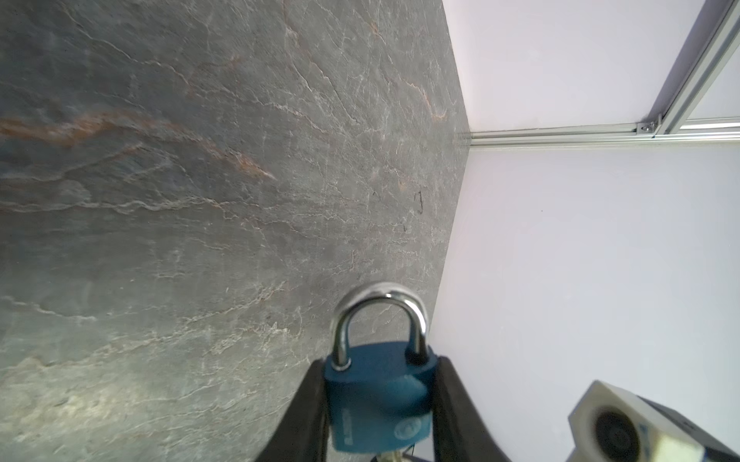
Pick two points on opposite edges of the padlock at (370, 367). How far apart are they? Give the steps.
Real size ≈ 3.6 cm
Opposite edges: (325, 366), (435, 369)
Apparent size = sqrt((435 - 325)^2 + (369 - 366)^2) = 110 px
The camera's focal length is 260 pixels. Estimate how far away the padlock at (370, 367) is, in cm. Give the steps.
Depth = focal length * real size / apparent size = 260 * 3.6 / 110 = 8.5 cm
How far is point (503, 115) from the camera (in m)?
0.658
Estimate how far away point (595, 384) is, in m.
0.123
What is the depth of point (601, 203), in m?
0.580
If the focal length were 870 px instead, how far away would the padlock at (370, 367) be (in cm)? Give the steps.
Depth = focal length * real size / apparent size = 870 * 3.6 / 110 = 28.5 cm
